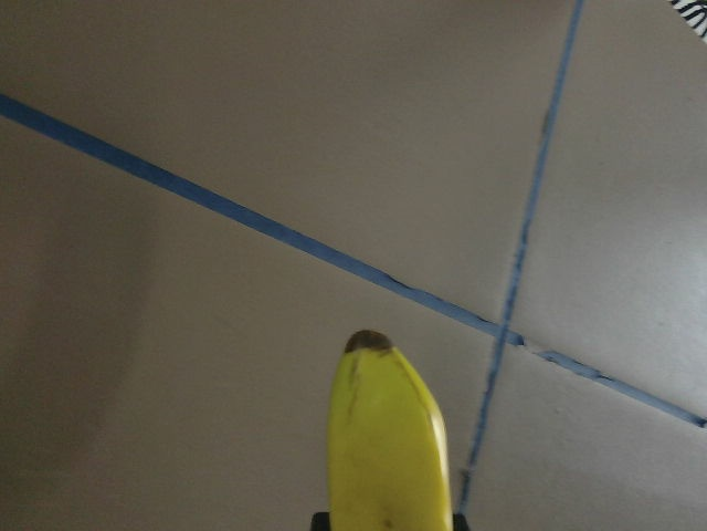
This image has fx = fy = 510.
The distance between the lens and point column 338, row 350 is 14 in.
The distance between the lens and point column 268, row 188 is 13 in.
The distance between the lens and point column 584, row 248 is 20 in.
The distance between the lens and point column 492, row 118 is 17 in.
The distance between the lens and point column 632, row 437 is 22 in.
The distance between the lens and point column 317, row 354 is 14 in.
